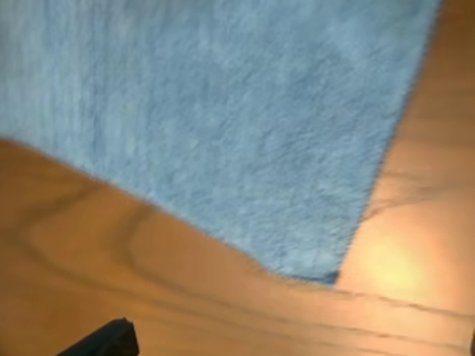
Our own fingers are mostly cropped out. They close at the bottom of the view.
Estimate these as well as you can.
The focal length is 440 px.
Tell me whether the blue cloth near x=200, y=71 is left or right of the end effector.

Left.

how far do the fingers have to go forward to get to the blue cloth

Approx. 12.8 centimeters.

Does the robot need to move its hand up or down, as its camera sees things, to point at the blue cloth?

Up.

